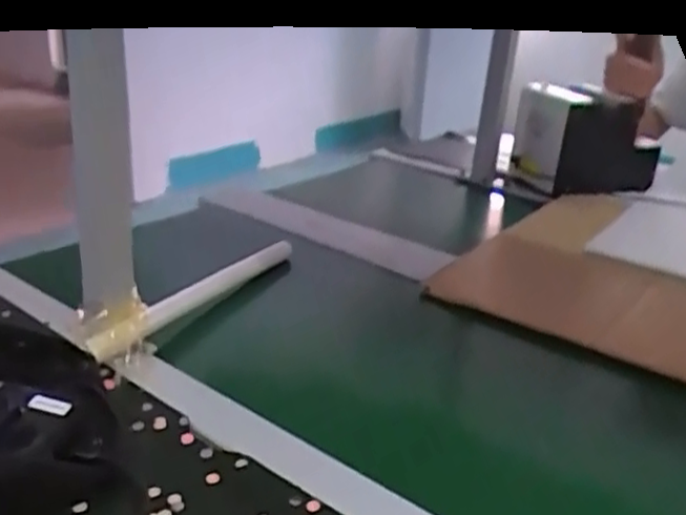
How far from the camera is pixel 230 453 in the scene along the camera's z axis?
500 millimetres

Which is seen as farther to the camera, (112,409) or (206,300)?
(206,300)

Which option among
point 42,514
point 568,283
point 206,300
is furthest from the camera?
point 568,283

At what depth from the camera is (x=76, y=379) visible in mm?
516

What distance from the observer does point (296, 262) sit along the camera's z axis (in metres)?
0.861

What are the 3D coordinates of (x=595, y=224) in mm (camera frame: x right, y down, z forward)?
(366, -48, 1063)

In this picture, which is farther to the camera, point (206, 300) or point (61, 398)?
point (206, 300)

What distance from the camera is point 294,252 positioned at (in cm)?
85.3

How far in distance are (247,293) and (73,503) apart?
376mm

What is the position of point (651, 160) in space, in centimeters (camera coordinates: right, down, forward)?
(48.3, -15.2, 114.6)

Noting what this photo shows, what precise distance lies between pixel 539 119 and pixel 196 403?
77.3cm

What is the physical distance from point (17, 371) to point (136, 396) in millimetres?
89

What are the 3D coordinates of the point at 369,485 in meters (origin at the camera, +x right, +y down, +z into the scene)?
(0.018, 0.152, 0.489)

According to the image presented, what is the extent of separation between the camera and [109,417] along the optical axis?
1.667 feet

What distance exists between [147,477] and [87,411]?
66 millimetres

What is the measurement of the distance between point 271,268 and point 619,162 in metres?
0.595

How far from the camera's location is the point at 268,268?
2.701 feet

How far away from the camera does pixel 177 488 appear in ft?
1.526

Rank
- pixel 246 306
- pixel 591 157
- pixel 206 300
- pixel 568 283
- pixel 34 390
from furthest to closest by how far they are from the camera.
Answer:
pixel 591 157 → pixel 568 283 → pixel 246 306 → pixel 206 300 → pixel 34 390

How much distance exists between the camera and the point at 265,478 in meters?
0.485

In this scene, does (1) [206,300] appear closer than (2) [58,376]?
No

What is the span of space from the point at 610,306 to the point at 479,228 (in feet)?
1.230

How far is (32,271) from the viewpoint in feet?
2.796
